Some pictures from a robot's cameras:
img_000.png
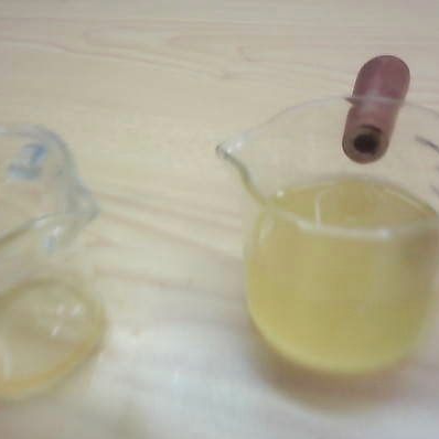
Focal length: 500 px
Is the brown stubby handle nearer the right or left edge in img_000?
right
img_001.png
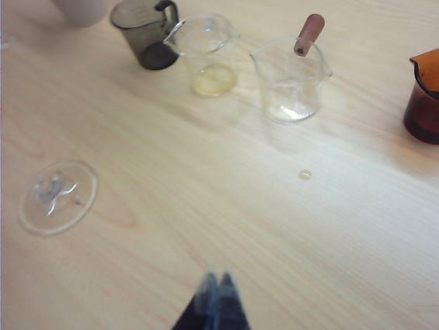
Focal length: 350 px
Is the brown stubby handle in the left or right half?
right
